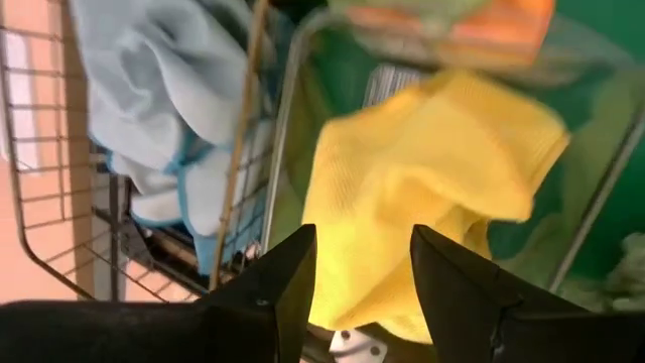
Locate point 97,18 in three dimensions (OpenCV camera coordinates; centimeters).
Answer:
(-14.6, -10.6, 20.6)

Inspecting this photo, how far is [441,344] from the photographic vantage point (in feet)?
0.27

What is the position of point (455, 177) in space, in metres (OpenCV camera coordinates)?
(0.067, -0.004, 0.167)

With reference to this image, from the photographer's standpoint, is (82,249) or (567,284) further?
(82,249)

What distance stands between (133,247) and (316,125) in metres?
0.30

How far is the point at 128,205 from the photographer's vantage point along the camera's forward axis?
1.308ft

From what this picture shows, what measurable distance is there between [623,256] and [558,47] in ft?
0.49

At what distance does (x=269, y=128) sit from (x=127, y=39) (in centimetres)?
10.1

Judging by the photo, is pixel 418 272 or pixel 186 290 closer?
pixel 418 272

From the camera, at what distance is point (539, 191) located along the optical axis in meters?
0.23

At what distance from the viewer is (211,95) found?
202 millimetres

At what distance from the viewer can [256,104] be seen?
0.20 meters

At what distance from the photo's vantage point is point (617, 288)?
0.727 feet

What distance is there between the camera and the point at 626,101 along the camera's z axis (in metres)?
0.20

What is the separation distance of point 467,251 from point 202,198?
20.9 cm

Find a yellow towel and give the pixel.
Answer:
[423,192]

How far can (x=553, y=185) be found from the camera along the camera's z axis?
229mm

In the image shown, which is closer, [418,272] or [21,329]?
[21,329]
